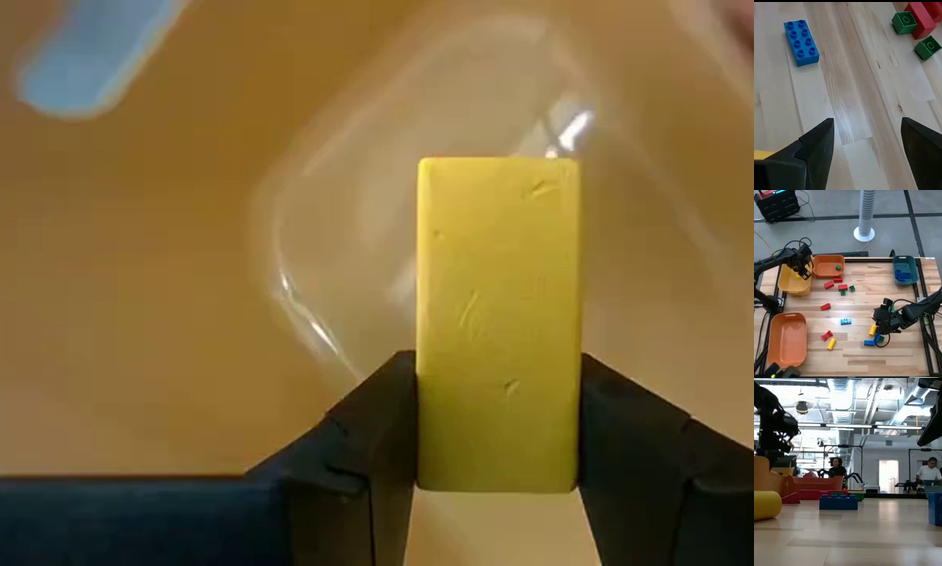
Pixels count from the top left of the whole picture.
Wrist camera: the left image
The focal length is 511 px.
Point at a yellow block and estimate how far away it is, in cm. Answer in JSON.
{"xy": [498, 321], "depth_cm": 8.7}
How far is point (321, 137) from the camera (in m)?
0.188
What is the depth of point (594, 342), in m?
0.186
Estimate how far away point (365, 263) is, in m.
0.199
